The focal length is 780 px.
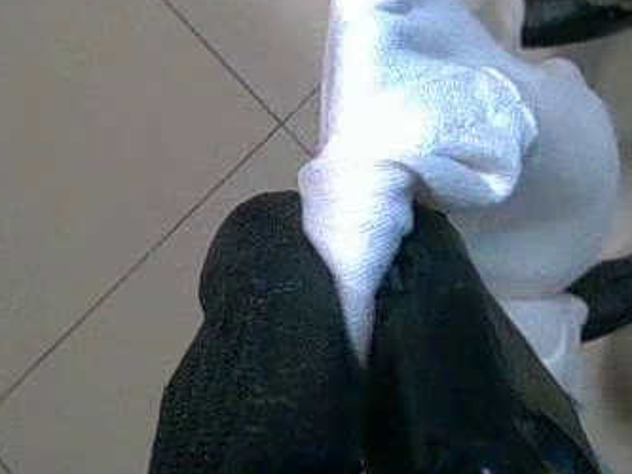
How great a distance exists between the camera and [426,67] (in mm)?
82

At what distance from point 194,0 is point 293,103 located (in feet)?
0.574

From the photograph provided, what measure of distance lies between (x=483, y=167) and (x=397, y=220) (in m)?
0.014

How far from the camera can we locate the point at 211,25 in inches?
34.96

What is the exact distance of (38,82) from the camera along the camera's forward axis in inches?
36.47

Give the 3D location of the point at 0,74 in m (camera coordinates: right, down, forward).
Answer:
(-0.400, -0.204, 0.934)

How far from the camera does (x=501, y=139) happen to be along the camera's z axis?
0.081 m

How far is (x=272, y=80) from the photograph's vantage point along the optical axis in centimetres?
87.9

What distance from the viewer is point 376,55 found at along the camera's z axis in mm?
81

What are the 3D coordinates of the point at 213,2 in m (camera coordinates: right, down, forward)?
(-0.122, -0.278, 0.886)

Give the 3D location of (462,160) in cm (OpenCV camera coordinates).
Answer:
(1.5, -0.8, 7.9)

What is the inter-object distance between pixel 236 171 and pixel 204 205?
56 millimetres

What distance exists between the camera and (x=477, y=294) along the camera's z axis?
0.068 m

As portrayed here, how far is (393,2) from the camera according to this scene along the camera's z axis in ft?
0.277

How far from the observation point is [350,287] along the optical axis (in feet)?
0.230
